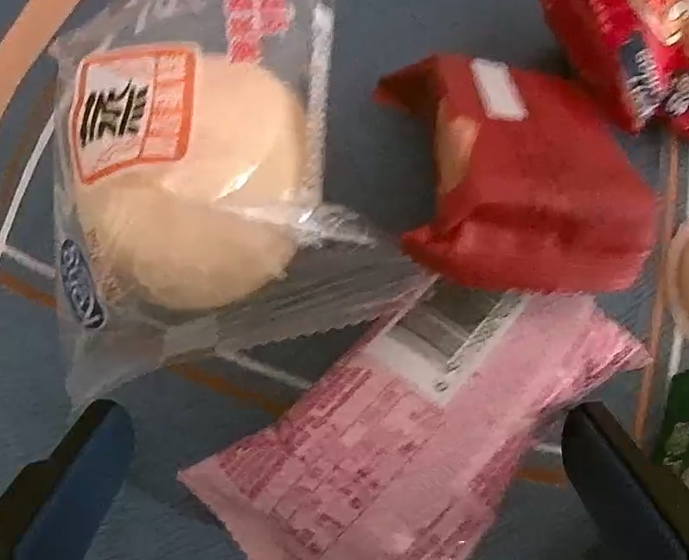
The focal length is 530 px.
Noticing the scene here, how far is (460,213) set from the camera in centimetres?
9.2

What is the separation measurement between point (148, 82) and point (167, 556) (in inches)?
4.29

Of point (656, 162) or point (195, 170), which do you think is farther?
point (656, 162)

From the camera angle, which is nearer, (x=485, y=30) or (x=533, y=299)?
(x=533, y=299)

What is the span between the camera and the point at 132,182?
0.09m

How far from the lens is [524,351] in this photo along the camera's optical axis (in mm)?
99

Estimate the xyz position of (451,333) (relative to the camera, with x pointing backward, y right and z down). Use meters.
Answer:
(-0.100, 0.021, 0.010)

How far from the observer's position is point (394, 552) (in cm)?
8.6

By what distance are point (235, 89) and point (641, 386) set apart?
0.13 metres

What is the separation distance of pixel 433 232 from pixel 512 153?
24 millimetres

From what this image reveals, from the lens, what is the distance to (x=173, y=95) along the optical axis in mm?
92

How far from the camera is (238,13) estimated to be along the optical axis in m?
0.09

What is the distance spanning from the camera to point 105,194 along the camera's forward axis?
0.09m

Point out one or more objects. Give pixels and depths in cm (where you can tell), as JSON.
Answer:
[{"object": "clear-wrapped bun", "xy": [191, 173]}, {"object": "pink snack packet", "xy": [407, 458], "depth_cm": 9.1}, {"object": "red printed bag", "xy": [632, 35], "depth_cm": 11.0}, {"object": "dark red packet", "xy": [528, 181], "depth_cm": 9.4}]

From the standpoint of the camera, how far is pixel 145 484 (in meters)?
0.12

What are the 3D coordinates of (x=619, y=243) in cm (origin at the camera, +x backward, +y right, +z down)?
(-9.4, 5.4, -0.7)

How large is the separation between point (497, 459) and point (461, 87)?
80 mm

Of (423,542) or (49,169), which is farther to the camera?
(49,169)
